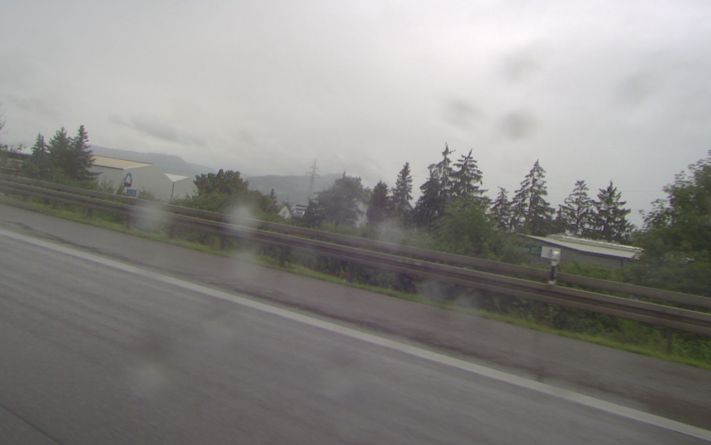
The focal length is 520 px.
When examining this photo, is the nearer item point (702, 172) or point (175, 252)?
point (175, 252)

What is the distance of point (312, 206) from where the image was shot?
203 ft

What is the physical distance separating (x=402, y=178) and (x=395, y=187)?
159cm

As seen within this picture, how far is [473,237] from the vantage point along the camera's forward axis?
15.0m

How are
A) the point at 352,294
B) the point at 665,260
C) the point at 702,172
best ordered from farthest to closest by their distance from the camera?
1. the point at 665,260
2. the point at 702,172
3. the point at 352,294

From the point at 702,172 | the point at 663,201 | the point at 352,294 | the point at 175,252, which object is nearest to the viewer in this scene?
the point at 352,294

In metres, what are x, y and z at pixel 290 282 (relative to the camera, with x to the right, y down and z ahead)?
(-1.21, 1.07, 9.65)

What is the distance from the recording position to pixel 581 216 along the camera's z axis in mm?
76041

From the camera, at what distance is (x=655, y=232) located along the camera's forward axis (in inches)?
568

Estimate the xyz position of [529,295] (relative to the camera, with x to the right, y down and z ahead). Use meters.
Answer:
(3.02, 1.20, 8.91)

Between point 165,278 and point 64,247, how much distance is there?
3.06 m

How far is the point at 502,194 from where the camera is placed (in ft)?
232

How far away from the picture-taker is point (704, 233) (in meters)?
13.0

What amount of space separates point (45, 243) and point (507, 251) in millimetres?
10623

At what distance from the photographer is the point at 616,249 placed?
54.2 meters

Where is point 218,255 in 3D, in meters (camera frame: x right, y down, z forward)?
(-3.27, 0.74, 12.40)

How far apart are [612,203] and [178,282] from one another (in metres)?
76.0

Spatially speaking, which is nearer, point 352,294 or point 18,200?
point 352,294

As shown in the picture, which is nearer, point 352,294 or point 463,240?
point 352,294

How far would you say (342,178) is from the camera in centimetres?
6420

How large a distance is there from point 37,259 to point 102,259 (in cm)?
111

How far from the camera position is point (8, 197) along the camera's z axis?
62.5ft

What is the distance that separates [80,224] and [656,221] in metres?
17.6
